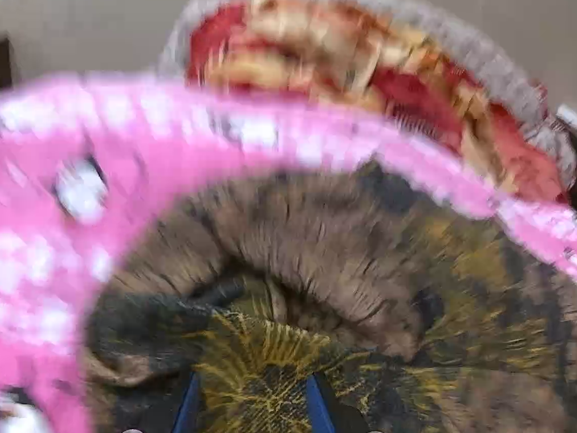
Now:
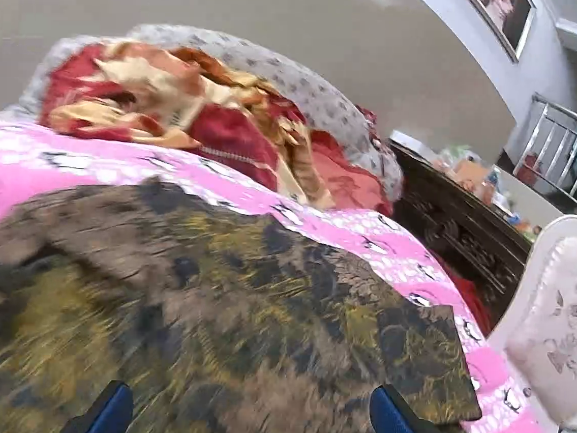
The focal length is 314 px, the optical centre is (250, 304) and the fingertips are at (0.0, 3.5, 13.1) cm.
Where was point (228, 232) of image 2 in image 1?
[471, 251]
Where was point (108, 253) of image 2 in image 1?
[330, 278]
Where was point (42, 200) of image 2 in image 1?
[224, 188]
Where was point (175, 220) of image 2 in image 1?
[411, 230]
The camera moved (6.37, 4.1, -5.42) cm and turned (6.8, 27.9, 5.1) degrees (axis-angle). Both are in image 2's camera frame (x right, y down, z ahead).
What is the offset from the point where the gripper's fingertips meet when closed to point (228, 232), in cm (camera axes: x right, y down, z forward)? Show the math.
Same point in image 1: (471, 251)
Lens distortion: too large to triangulate
Depth ≈ 26.2 cm
Right of the camera = (x - centre x) * depth / focal length = (228 - 250) * 26.2 / 314 = -1.8 cm
Down from the camera = (y - centre y) * depth / focal length = (232 - 304) * 26.2 / 314 = -6.0 cm
Offset = (right, down, depth) - fingertips = (-1.8, -6.0, 26.2) - (0.0, 3.5, 13.1) = (-1.8, -9.5, 13.1) cm
Between the fingers? no
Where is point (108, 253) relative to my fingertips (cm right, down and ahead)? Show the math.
Same point in image 1: (330, 278)
Lens distortion: too large to triangulate
Depth ≈ 19.9 cm
Right of the camera ≈ -9.8 cm
Down from the camera ≈ -3.5 cm
Offset = (right, down, depth) - fingertips = (-9.8, -3.5, 19.9) - (0.0, 3.5, 13.1) = (-9.8, -7.0, 6.8) cm
Between the fingers? no
